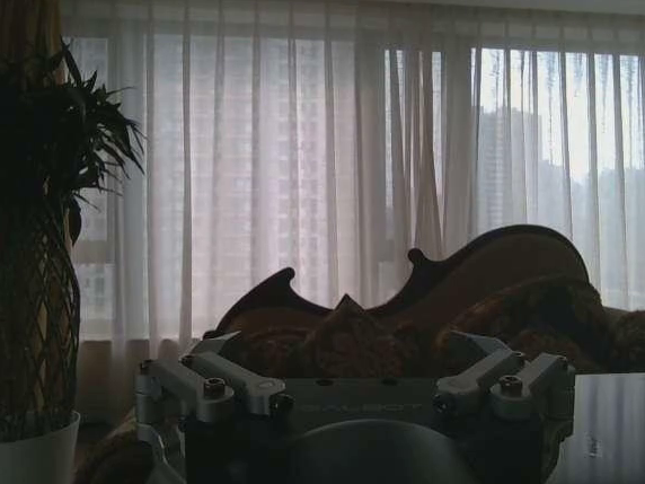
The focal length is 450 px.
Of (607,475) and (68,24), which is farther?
(68,24)

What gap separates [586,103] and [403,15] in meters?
1.202

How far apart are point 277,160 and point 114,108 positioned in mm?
922

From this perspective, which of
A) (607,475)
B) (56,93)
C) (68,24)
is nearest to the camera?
(607,475)

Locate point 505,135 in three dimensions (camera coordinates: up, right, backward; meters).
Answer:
(0.616, 1.061, -2.550)

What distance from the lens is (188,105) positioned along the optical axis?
2345 millimetres

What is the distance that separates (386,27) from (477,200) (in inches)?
43.38

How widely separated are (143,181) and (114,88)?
487 mm

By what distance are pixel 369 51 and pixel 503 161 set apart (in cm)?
99.4

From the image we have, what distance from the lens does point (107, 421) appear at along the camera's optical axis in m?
2.312

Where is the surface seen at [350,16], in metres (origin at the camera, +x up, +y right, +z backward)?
(1.254, 0.152, -2.435)

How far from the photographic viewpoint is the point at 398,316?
182.9 cm

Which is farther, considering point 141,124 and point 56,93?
point 141,124

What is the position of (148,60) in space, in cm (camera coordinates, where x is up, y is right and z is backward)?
(96.4, -92.5, -232.6)

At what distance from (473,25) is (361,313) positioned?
6.306ft

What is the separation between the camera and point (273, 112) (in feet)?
7.853

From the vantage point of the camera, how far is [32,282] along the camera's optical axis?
157.3cm

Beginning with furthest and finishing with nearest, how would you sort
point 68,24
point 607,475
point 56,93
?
point 68,24
point 56,93
point 607,475

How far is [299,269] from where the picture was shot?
7.894 feet

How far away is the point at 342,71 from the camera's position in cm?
243.3

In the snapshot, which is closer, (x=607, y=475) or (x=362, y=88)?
(x=607, y=475)

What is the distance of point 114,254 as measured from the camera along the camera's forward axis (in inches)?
91.26

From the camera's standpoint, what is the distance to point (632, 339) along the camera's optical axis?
1.528 metres
